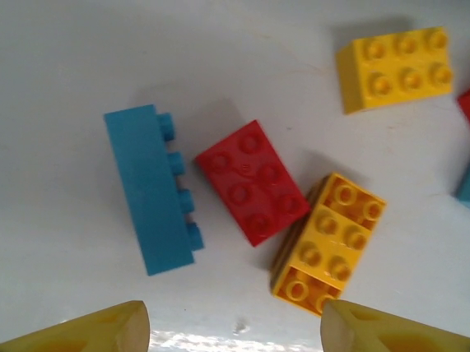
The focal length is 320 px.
### A curtain is lowered over the photo from its top edge. Which of the blue lego located at column 140, row 132 or the long yellow lego located at column 390, row 69 gets covered first?
[A] the long yellow lego
[B] the blue lego
[A] the long yellow lego

### Does nudging the long yellow lego located at column 390, row 69 on its left side, as the camera sees it, move it closer or farther, relative to the blue lego located at column 140, row 132?
[A] closer
[B] farther
[B] farther

### A bar sliding in from the left side of the image would reach which one last, the yellow brick located at column 321, row 250 or the blue lego located at column 140, row 132?
[A] the yellow brick
[B] the blue lego
[A] the yellow brick

### If the image were mistakenly rotated 180 degrees, which side of centre would the yellow brick located at column 321, row 250 land on, right or left?
[A] left
[B] right
[A] left

### During a left-to-right gripper sweep in the camera's view, is the long yellow lego located at column 390, row 69 reached before or after the gripper's present spot?
[A] before
[B] after
[B] after

